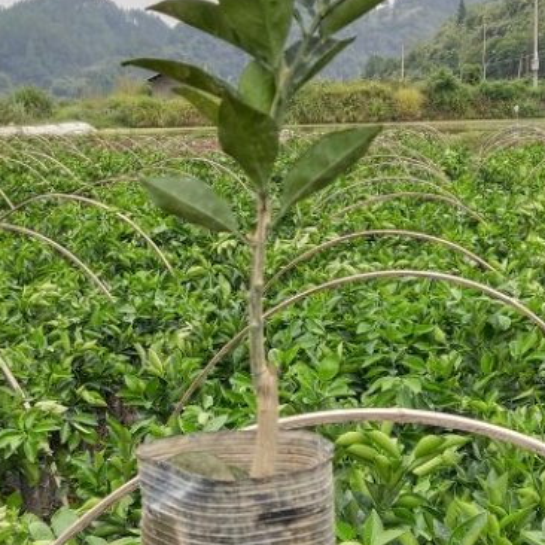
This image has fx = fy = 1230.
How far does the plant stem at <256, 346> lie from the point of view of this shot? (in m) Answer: Somewhere near 0.683 meters.
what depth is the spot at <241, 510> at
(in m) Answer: About 0.642 meters.
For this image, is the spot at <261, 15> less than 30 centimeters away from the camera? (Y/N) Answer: N
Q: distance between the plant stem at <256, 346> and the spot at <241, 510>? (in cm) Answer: About 9.4 centimeters.
